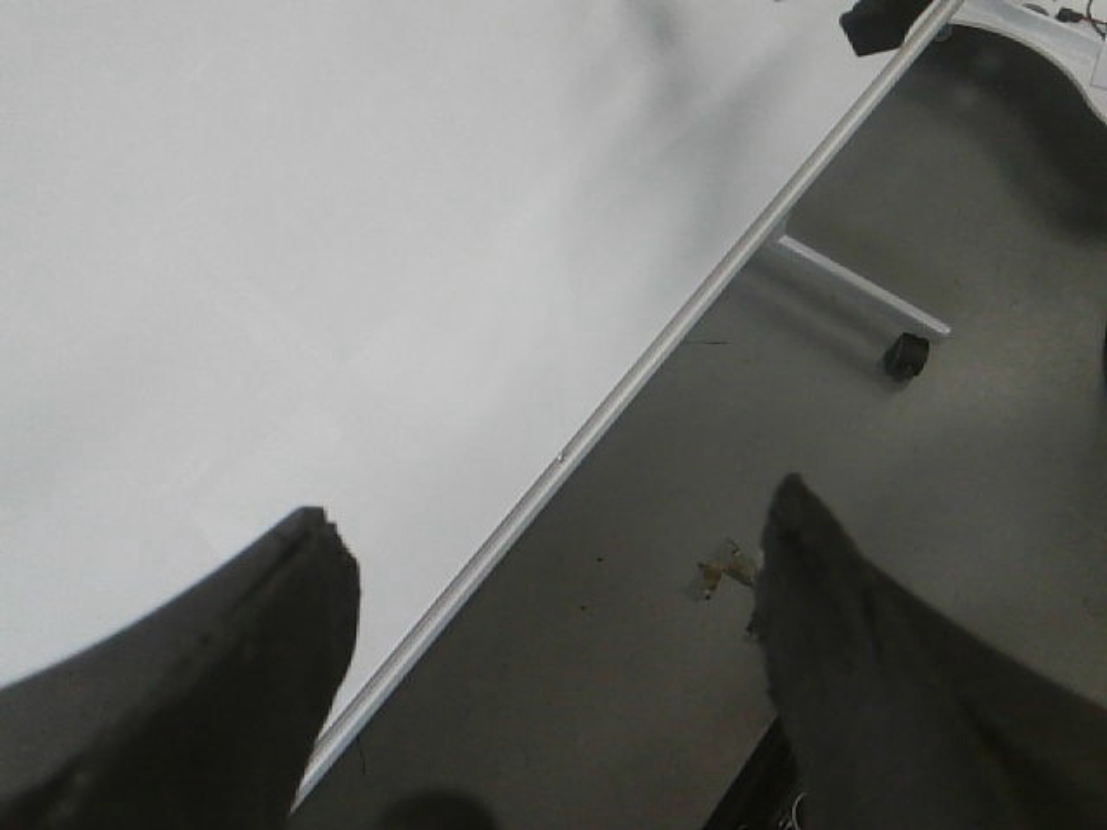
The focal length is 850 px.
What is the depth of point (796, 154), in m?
0.584
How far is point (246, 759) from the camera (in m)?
0.089
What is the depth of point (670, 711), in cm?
108.5
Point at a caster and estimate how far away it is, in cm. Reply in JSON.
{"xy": [903, 358], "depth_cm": 125.4}
